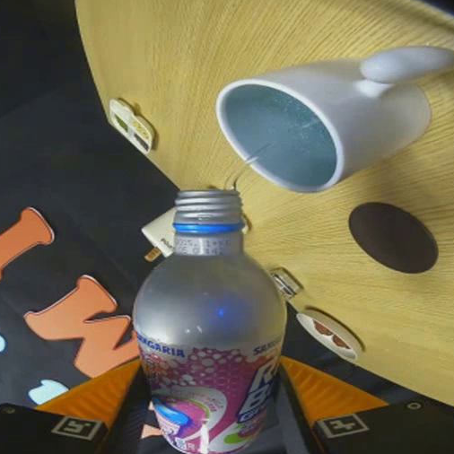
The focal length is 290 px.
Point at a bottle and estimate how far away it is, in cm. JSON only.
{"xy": [208, 317], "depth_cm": 9.6}
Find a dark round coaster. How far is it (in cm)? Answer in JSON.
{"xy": [392, 236], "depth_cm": 18.6}
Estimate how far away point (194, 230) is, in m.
0.10
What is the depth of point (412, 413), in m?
0.06
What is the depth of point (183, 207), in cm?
10.4
